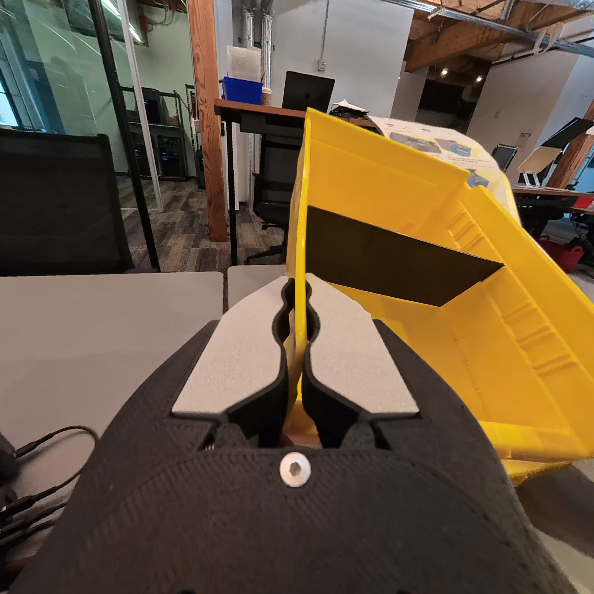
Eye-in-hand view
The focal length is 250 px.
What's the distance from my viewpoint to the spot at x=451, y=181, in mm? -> Roughly 304 mm
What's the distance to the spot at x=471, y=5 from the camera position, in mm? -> Roughly 3715 mm
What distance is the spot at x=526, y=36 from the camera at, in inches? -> Roughly 152.8 in
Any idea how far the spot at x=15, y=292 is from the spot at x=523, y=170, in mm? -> Roughly 3544 mm
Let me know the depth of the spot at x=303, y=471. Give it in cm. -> Roughly 5.0 cm
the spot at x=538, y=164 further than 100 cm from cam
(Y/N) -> Y
